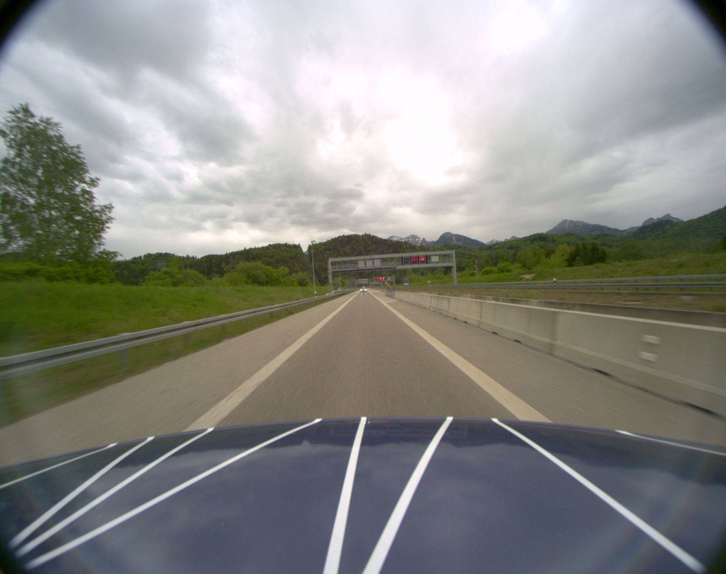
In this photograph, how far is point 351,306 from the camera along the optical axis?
2237 centimetres

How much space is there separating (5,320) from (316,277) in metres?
41.9

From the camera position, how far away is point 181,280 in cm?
2456

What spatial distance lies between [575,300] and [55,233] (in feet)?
86.7

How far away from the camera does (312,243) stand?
48288mm

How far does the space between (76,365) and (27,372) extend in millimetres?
641

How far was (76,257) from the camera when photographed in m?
16.7

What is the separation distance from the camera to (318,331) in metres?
9.90

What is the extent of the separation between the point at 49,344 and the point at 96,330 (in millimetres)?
1466

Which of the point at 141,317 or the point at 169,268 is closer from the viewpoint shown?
the point at 141,317

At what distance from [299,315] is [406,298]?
11762 millimetres

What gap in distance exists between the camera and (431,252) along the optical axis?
202ft

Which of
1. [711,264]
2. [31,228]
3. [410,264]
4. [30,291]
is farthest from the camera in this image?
[410,264]

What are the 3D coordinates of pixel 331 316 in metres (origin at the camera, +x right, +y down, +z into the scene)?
(-1.93, 1.56, 14.86)

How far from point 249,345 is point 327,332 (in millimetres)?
2784

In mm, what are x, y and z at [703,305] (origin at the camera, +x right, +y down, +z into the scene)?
(7603, 343, 5717)

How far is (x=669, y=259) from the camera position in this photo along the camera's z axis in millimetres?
24161

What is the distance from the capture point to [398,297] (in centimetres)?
3047

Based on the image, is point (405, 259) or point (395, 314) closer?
point (395, 314)

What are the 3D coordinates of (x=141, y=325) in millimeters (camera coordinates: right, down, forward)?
(-9226, 1476, 10526)

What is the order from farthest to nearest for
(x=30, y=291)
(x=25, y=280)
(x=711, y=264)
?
(x=711, y=264), (x=25, y=280), (x=30, y=291)

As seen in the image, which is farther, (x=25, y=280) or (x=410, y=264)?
(x=410, y=264)

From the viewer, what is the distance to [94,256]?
18.8 meters
